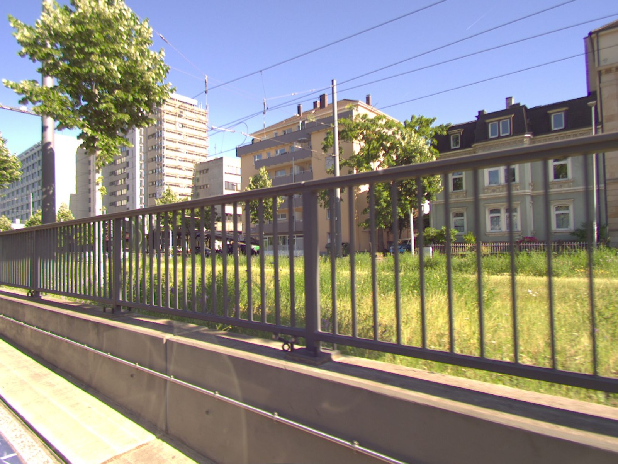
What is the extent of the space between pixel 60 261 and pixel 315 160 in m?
40.9

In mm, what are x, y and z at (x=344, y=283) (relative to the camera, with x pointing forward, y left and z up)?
(6760, -615, -862)

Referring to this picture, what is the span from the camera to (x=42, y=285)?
6.89 m

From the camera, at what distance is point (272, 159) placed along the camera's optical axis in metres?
48.5

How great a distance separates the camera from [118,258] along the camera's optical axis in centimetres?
367

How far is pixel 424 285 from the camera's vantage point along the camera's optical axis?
641 cm

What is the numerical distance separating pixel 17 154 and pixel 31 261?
11900 millimetres

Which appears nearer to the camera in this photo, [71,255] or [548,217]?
[71,255]

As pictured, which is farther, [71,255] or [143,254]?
[71,255]

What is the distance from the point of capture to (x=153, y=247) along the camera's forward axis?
3268mm

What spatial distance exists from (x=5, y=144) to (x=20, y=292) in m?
10.8

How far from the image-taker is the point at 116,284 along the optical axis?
702 centimetres

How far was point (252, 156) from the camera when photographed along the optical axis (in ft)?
175

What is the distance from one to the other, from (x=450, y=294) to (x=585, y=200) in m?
30.8

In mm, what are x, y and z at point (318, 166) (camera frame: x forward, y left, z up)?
(44226, -1008, 7309)

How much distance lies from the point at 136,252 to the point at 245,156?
2050 inches

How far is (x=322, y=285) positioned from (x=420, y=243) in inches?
1124

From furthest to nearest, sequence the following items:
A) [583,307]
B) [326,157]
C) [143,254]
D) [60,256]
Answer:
1. [326,157]
2. [583,307]
3. [60,256]
4. [143,254]

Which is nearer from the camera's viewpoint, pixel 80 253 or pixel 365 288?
pixel 80 253

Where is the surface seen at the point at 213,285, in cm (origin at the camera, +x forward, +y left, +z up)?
(1070, 271, -147)

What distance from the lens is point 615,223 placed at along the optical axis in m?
1.44

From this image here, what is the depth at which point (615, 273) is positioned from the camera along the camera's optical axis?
1.44 m

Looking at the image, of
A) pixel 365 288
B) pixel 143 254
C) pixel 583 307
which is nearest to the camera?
pixel 143 254
